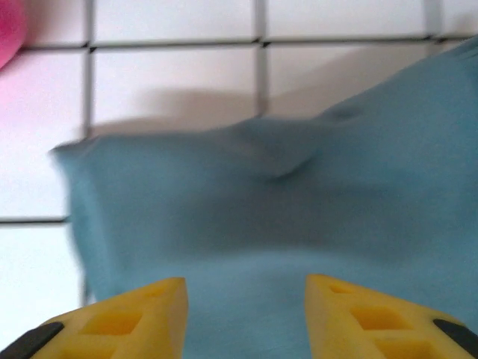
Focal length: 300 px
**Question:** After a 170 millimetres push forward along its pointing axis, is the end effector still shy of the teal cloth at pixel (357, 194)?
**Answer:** No

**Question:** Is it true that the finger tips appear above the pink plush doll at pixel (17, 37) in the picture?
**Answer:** No

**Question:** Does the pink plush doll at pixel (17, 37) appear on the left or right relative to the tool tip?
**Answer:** Left

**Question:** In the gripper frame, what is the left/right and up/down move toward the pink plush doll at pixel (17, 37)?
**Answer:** 11.3 centimetres to the left, then 7.2 centimetres up

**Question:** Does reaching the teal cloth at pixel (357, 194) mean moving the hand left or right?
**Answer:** Right

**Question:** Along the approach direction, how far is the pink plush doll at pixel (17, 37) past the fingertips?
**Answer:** 9.5 centimetres

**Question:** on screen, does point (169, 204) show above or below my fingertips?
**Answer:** Above

